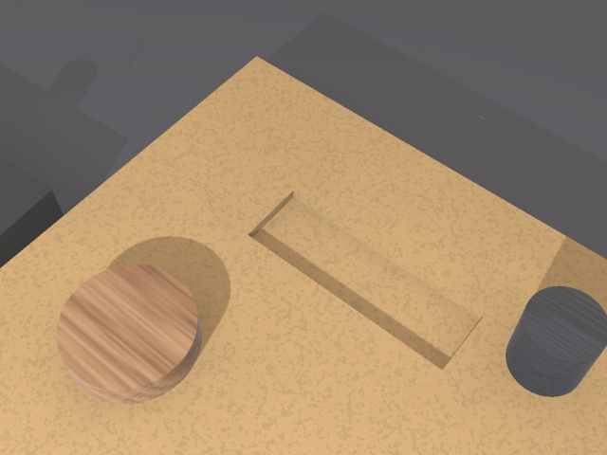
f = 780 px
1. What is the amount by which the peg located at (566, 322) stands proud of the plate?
~1 inch.
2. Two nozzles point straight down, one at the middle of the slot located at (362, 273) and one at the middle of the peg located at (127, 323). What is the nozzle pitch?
~3 inches.
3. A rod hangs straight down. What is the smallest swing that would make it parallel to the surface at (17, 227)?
~1°.
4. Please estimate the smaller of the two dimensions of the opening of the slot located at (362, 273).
~1 inch.
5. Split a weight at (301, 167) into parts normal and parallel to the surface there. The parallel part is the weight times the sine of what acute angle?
~0°.
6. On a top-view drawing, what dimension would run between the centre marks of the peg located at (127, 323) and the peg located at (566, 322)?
~5 inches.
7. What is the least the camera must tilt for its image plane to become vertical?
~56°.
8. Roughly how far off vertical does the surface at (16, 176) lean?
~90°.
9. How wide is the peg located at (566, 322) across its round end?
~1 inch.
